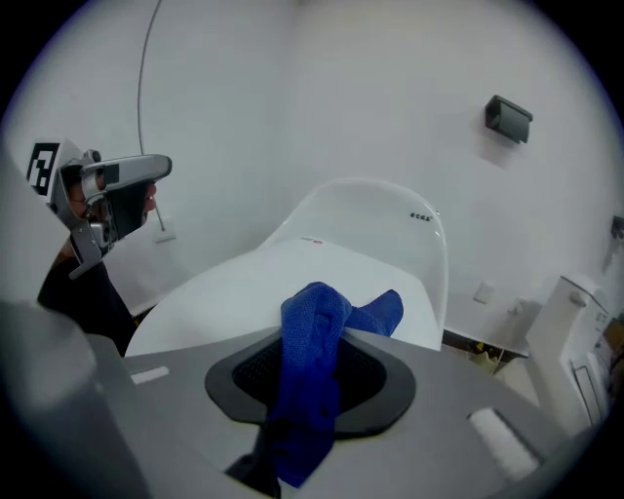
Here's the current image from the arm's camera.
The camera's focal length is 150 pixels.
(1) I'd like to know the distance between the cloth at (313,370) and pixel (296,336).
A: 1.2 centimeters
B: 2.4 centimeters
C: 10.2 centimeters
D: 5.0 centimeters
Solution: B
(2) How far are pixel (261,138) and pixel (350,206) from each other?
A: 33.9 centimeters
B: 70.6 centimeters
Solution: B
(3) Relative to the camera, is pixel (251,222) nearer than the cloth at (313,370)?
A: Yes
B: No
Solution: B
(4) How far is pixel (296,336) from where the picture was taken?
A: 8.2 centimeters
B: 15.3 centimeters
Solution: A
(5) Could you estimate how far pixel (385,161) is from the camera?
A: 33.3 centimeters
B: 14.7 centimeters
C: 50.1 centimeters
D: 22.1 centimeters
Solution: C
